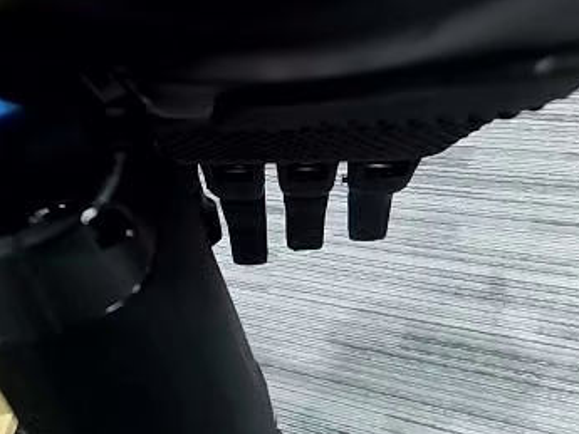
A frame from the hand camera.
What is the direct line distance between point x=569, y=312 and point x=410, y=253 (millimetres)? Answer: approximately 189 millimeters
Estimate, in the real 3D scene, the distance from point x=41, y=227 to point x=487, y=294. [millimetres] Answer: approximately 626 millimeters
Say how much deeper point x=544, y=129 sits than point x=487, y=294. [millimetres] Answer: approximately 94 millimeters
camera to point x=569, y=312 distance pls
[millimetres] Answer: approximately 595 millimeters
